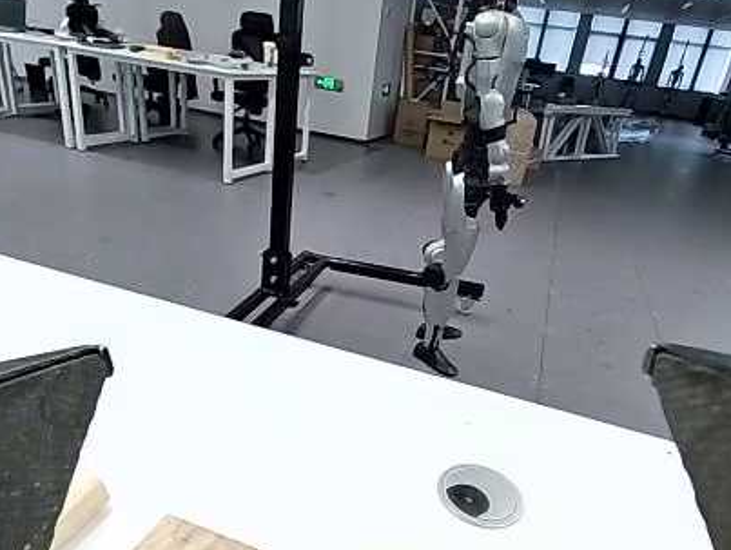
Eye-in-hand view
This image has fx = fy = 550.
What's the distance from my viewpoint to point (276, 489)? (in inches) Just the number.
13.7
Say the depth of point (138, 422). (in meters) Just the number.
0.394
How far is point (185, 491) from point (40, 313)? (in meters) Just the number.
0.281
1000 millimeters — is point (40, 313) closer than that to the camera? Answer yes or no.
yes
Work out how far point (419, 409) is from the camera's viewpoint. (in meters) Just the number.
0.443
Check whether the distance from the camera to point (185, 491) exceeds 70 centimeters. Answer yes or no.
no
